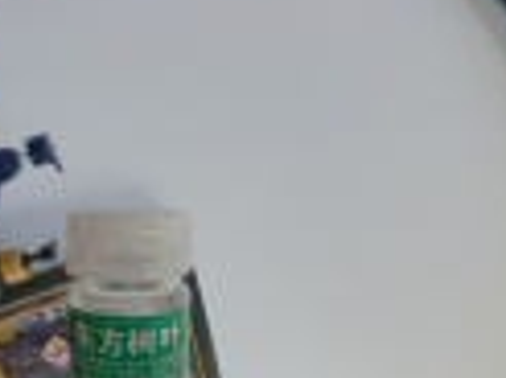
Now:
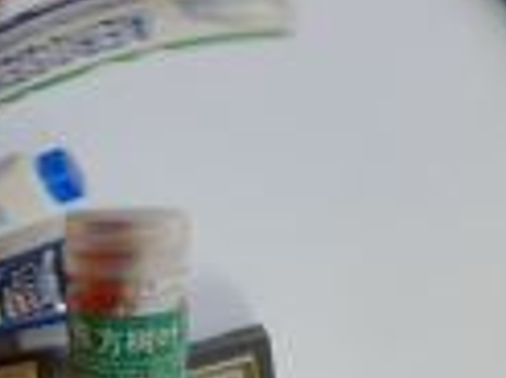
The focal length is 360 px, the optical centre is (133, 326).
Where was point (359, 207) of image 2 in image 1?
[272, 111]
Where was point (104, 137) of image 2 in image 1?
[21, 68]
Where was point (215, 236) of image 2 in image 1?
[127, 143]
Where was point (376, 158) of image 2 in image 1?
[287, 69]
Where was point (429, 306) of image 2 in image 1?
[359, 205]
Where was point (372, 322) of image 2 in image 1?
[297, 220]
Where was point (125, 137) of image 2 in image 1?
[39, 66]
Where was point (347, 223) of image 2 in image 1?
[260, 126]
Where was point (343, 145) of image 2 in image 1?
[252, 58]
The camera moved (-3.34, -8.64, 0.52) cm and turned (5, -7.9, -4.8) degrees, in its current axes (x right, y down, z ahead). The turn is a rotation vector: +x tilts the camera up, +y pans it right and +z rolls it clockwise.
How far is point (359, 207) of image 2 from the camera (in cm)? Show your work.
Match in image 1: (272, 111)
Lens distortion: too large to triangulate
Estimated depth ≈ 40.5 cm
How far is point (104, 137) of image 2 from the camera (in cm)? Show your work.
Match in image 1: (21, 68)
Lens distortion: too large to triangulate
Estimated depth ≈ 43.2 cm
